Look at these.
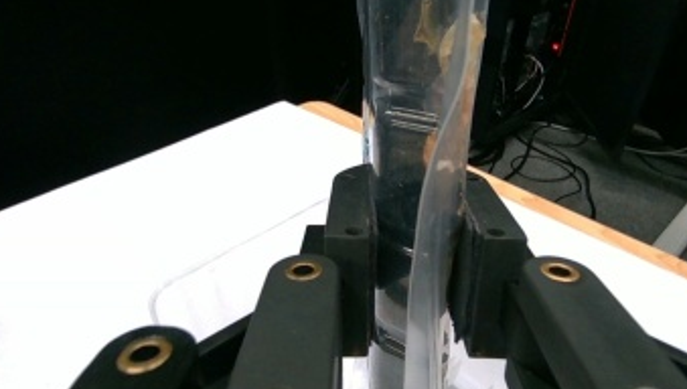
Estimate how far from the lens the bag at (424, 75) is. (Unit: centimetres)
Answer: about 7.4 centimetres
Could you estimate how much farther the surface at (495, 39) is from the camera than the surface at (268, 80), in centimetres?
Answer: about 19.7 centimetres
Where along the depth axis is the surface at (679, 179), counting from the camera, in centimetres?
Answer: about 148.4 centimetres
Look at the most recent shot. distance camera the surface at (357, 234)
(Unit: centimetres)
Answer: about 8.3 centimetres
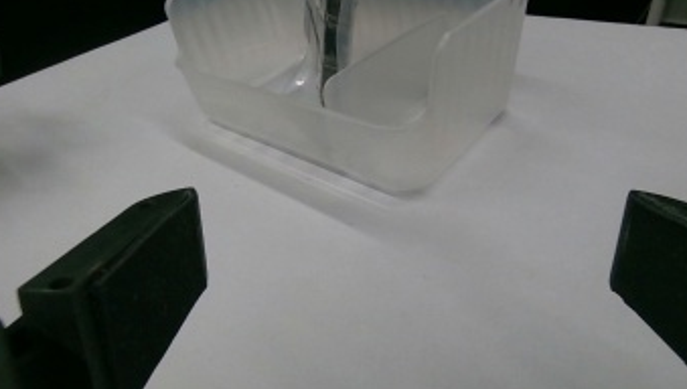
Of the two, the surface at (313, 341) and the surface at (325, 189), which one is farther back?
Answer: the surface at (325, 189)
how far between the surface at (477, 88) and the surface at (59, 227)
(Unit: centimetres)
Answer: about 26.8 centimetres
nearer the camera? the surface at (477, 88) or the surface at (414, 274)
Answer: the surface at (414, 274)
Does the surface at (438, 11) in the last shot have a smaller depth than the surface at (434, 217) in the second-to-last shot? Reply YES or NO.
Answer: NO
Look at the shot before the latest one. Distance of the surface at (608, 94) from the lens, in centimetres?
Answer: about 148.4 centimetres
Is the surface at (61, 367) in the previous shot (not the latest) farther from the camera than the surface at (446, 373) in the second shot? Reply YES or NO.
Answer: YES
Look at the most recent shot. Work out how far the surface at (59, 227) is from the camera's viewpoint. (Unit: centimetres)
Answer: about 28.2 centimetres
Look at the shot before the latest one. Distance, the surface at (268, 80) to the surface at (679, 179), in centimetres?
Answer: about 144.7 centimetres
